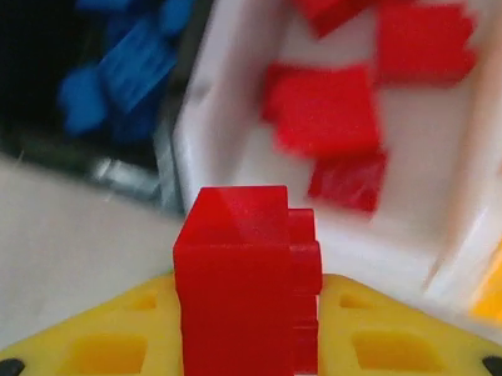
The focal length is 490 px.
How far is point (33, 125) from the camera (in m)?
0.268
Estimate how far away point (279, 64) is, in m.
0.241
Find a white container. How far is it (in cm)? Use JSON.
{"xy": [223, 86], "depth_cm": 20.2}
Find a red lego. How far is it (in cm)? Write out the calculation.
Location: (245, 250)
Opposite edges: (179, 299), (317, 299)
Size in pixels = 317 - 179 = 138 px
Actual size ≈ 2.3 cm
Distance = focal length × actual size / size in pixels = 490 × 2.3 / 138 = 8.2 cm
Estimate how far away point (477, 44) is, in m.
0.238
